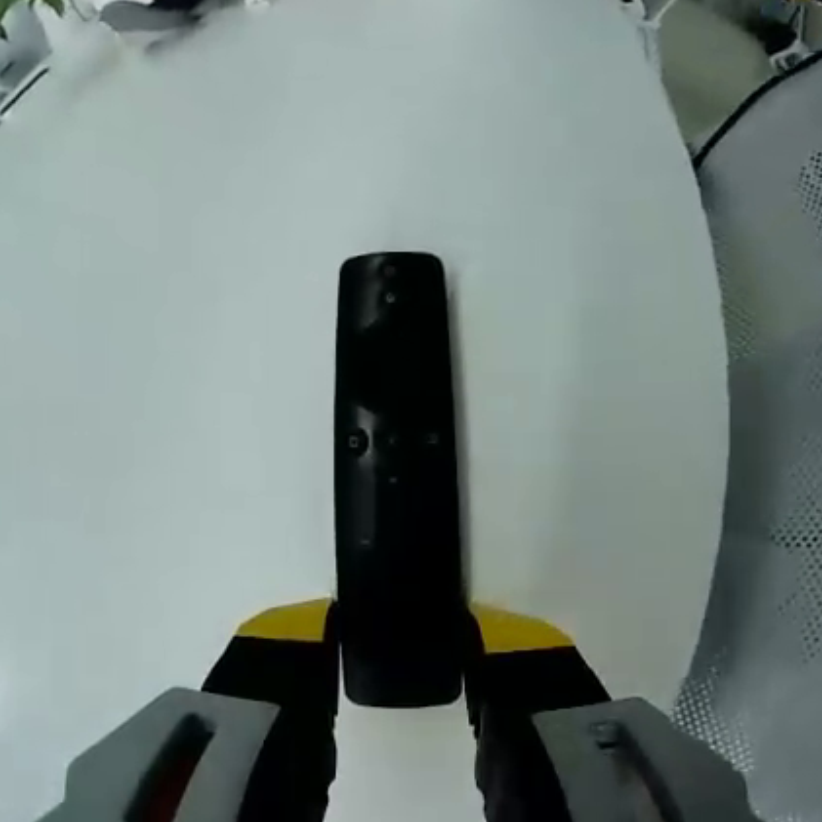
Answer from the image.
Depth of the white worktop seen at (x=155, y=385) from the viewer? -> Approximately 148 millimeters.
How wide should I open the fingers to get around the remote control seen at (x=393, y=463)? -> My estimate is 34 millimeters.
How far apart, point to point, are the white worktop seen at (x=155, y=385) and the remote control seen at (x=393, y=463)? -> 110 millimeters or so.
